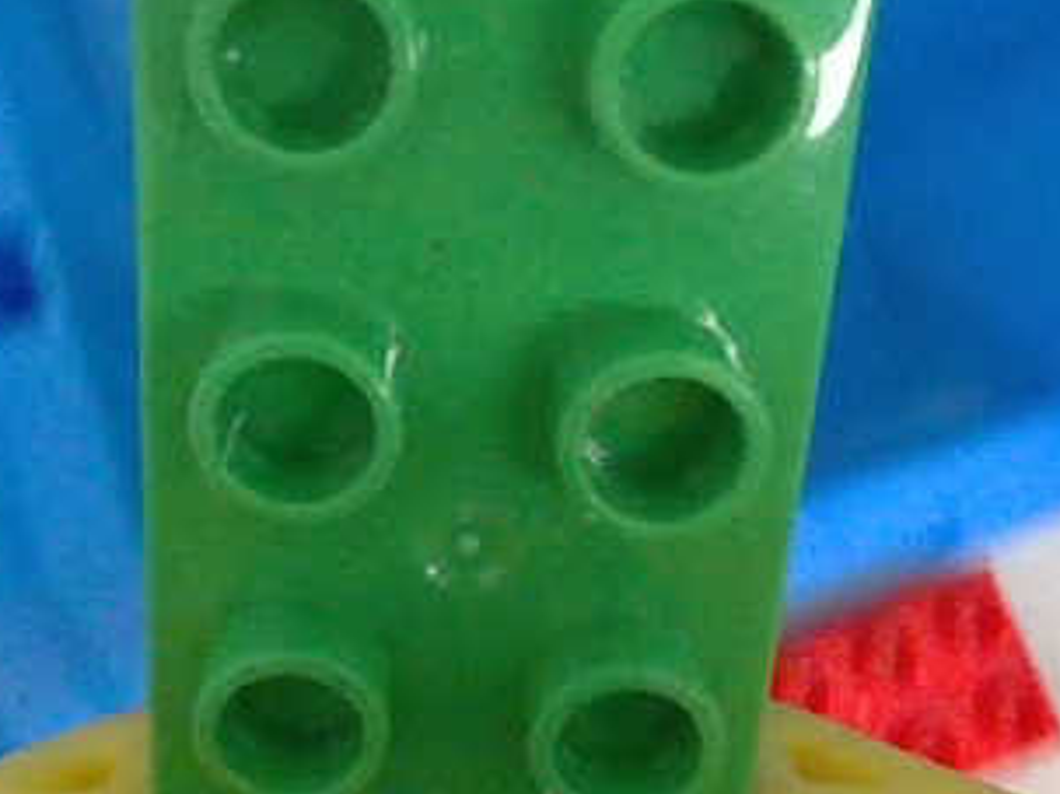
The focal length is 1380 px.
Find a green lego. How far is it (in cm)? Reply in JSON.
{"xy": [502, 117], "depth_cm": 6.3}
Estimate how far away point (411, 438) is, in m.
0.067
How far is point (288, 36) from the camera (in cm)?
6.3
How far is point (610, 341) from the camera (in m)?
0.064
